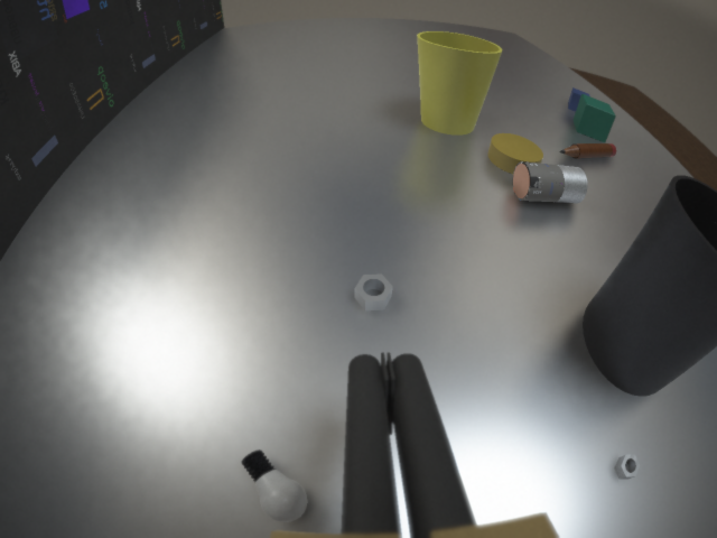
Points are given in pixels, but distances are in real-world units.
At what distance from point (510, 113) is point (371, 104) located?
181 mm

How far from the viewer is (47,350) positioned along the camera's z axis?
0.580ft

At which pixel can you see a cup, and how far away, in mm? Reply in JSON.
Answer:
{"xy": [454, 79], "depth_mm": 295}

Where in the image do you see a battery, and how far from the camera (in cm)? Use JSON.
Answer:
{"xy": [549, 183], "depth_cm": 25.5}

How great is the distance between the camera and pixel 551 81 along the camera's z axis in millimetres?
529

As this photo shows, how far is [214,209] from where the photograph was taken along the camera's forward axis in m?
0.267

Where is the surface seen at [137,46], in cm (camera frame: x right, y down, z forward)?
(-37.7, -37.9, 44.0)

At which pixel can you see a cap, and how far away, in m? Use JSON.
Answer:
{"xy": [512, 151], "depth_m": 0.301}

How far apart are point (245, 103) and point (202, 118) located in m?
0.060

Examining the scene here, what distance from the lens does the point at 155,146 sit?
1.130 ft

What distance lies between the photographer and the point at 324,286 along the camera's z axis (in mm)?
218

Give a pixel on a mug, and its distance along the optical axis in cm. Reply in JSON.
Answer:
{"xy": [660, 295], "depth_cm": 12.8}

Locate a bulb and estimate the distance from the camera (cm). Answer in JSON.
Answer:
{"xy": [275, 489], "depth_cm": 12.4}

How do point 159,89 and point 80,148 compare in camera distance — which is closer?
point 80,148

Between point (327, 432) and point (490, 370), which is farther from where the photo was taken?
point (490, 370)

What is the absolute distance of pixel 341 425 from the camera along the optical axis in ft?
0.533

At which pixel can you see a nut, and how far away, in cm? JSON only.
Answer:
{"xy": [376, 285], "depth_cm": 21.4}

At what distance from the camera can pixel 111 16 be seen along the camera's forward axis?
0.349 meters

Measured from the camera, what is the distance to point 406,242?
0.800 ft

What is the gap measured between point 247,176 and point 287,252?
105 millimetres

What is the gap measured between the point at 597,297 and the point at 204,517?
0.252 meters

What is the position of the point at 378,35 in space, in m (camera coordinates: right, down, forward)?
(0.043, -0.515, 0.666)

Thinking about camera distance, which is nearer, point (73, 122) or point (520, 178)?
point (520, 178)
